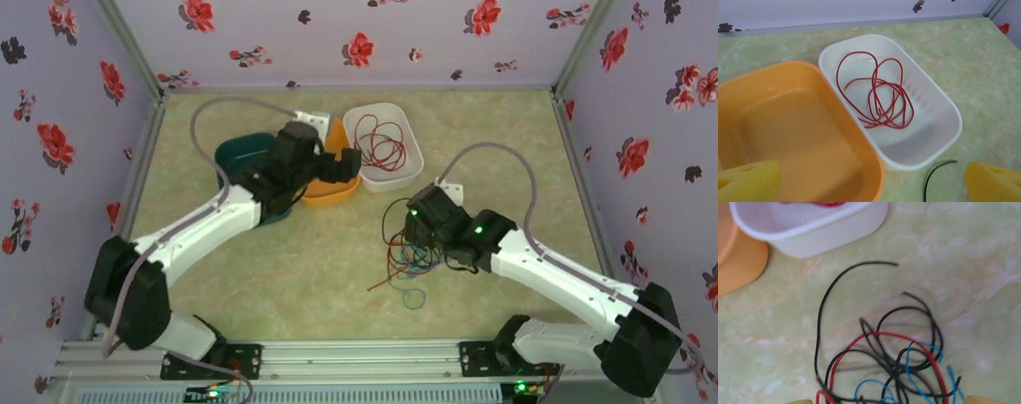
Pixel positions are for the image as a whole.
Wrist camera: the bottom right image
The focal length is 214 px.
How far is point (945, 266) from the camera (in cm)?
23.7
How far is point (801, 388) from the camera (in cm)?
23.6
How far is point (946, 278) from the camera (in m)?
0.235
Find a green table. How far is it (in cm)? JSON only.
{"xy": [993, 260], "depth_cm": 23.1}
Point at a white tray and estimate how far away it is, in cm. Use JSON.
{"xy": [819, 234], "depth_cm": 21.0}
